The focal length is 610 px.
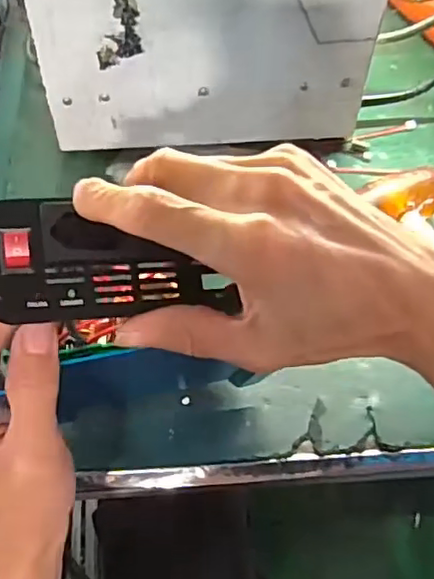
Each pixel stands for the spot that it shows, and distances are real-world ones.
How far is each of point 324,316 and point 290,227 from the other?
0.04m

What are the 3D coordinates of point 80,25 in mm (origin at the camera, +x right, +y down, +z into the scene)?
(-125, -238, 546)

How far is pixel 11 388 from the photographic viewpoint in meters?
0.26

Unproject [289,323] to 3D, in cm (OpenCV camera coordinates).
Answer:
(2.9, 1.4, 25.4)

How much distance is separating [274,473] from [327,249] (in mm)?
286

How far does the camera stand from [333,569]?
1107mm

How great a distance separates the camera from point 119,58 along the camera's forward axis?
1.892ft

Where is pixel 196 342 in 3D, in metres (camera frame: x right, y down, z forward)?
(-0.010, 0.023, 0.261)

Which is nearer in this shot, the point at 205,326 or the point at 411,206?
the point at 205,326

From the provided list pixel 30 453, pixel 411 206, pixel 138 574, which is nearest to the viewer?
pixel 30 453

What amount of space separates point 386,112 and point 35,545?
2.009ft

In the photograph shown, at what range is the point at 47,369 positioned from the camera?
0.26 metres

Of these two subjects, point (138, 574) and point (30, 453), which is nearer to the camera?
point (30, 453)

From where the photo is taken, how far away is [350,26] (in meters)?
0.58

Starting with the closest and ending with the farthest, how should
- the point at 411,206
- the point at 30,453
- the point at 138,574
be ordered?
the point at 30,453
the point at 138,574
the point at 411,206

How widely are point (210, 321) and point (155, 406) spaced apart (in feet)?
0.82

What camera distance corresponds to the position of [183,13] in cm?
55.2

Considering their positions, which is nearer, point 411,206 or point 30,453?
point 30,453

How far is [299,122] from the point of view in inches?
25.91

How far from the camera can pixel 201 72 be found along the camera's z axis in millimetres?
603

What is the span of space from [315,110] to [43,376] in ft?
1.58

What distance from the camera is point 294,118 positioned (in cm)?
65.4

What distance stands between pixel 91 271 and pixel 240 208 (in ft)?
0.24
